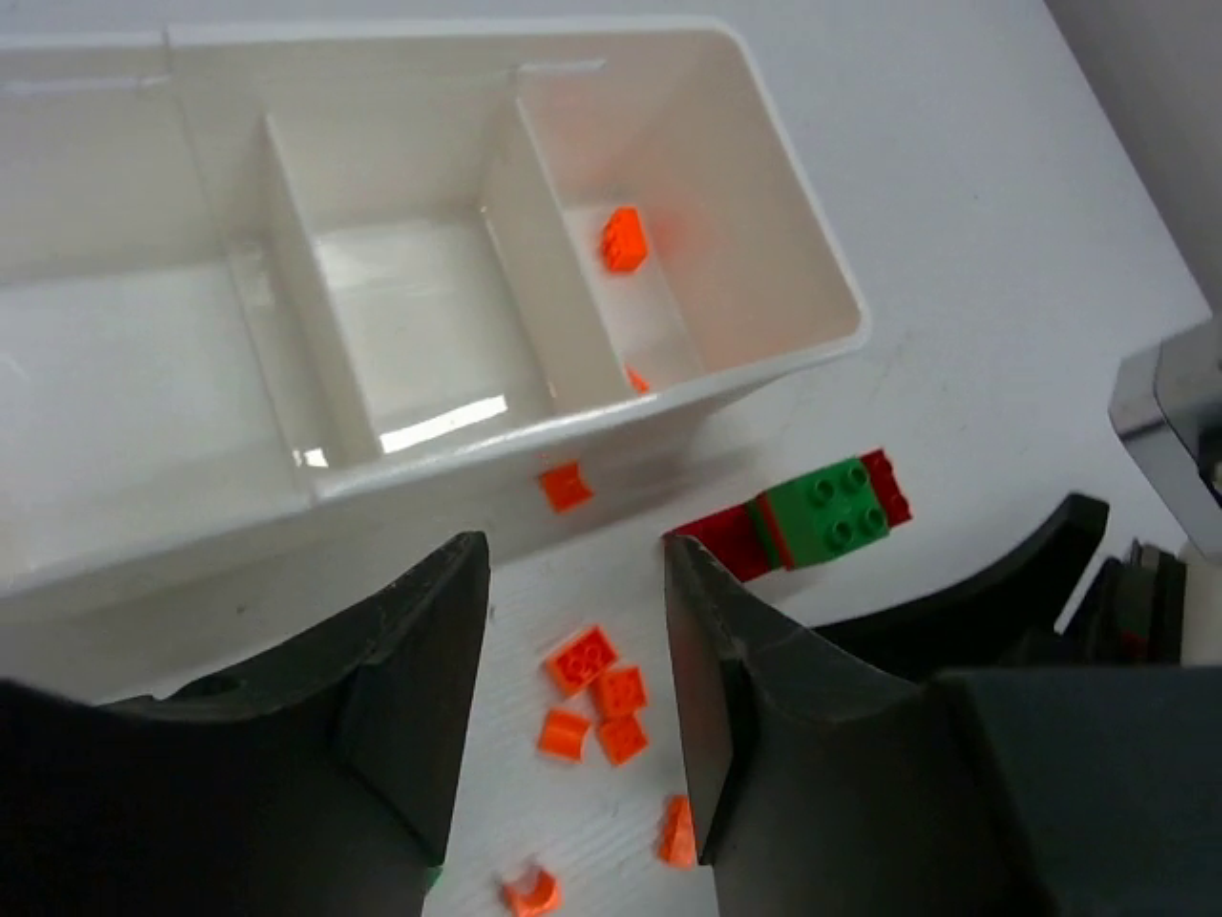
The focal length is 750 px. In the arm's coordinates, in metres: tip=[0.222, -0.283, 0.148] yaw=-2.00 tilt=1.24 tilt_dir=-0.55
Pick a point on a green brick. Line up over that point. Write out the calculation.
Green brick: pixel (829, 514)
Where the gripper would land: (467, 632)
Offset right in the image ≈ 0.112 m
Offset up in the image ≈ 0.036 m
Image right, in the arm's axes = (cos(yaw), sin(yaw)) = (cos(-2.00), sin(-2.00)) = (-0.416, -0.909)
Image up, in the arm's axes = (-sin(yaw), cos(yaw)) = (0.909, -0.416)
Move = offset right × image right + offset up × image up = 0.112 × (-0.416, -0.909) + 0.036 × (0.909, -0.416) = (-0.014, -0.117) m
Target = tip + move = (0.222, -0.283) + (-0.014, -0.117) = (0.208, -0.400) m
Distance to move = √((-0.014)² + (-0.117)²) = 0.118 m
Lined up to begin with (within 0.02 m)? 0.118 ≥ 0.02, so no
